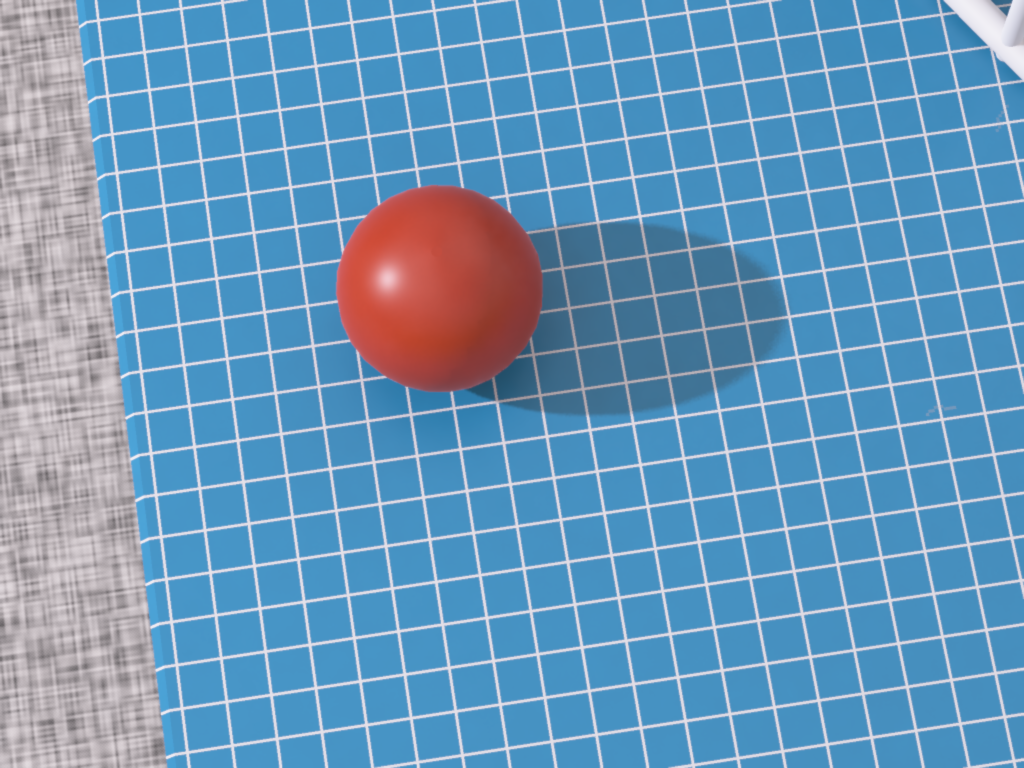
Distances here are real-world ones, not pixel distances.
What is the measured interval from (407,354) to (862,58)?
130mm

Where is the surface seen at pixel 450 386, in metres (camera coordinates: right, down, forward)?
(-0.013, 0.001, 0.609)

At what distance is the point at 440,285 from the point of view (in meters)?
0.594

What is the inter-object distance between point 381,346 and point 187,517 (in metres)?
0.058

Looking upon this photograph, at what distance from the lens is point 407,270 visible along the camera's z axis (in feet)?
1.952

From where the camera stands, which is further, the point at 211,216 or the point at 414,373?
the point at 211,216

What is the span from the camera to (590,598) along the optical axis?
2.022 ft

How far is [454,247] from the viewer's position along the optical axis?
0.596 metres

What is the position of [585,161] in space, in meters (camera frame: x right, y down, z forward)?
(0.016, -0.048, 0.647)

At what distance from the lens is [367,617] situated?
2.019 feet

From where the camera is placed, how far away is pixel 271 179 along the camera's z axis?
646 millimetres

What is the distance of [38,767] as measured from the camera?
4.829ft

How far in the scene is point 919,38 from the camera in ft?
2.152

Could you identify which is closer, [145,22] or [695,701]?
[695,701]

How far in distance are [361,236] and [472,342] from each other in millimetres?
32

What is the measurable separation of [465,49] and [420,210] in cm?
6.8
